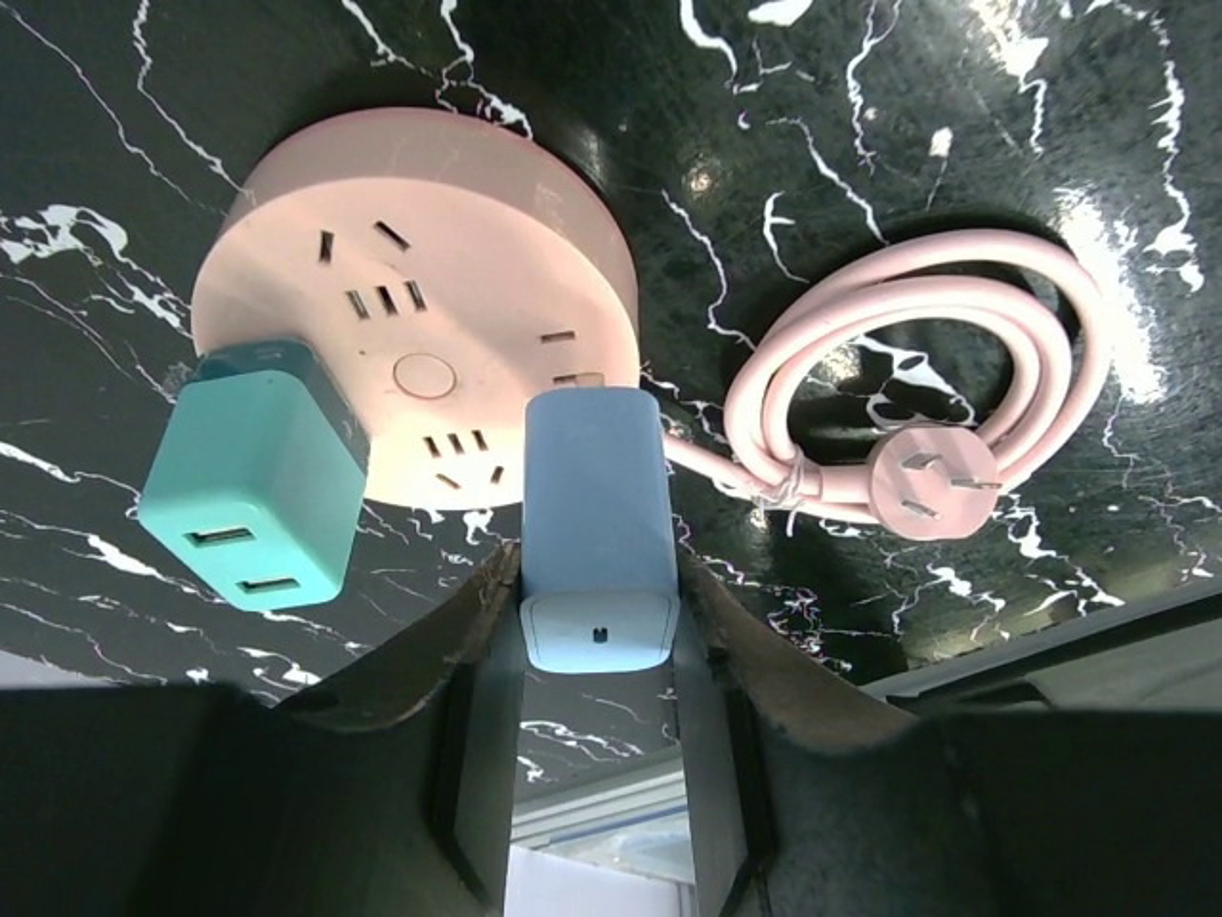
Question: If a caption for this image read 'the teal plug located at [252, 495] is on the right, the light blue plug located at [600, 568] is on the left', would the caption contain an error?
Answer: Yes

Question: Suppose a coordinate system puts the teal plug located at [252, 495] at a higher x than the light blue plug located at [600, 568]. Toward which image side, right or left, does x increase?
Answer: Left

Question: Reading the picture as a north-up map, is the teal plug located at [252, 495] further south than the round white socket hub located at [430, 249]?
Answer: Yes

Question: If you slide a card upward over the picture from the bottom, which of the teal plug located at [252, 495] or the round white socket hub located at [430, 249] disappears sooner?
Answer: The teal plug

